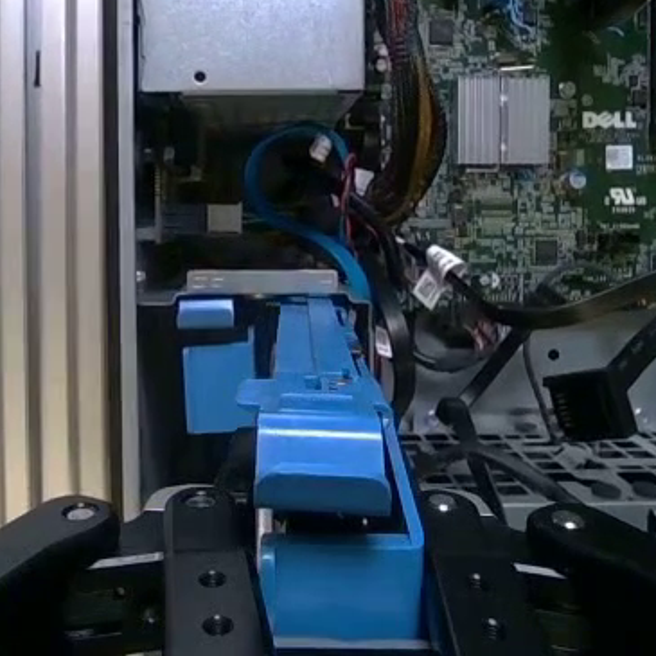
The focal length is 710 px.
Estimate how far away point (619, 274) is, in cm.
34.2
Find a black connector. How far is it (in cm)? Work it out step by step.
Pixel: (588, 399)
Endpoints: (556, 413), (628, 400)
Size in the image = √((628 − 556)² + (413 − 400)²) = 73 px
Actual size ≈ 1.5 cm
Depth = focal length × actual size ÷ size in the image = 710 × 1.5 ÷ 73 = 14.6 cm
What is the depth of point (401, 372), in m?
0.24
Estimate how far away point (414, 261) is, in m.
0.27
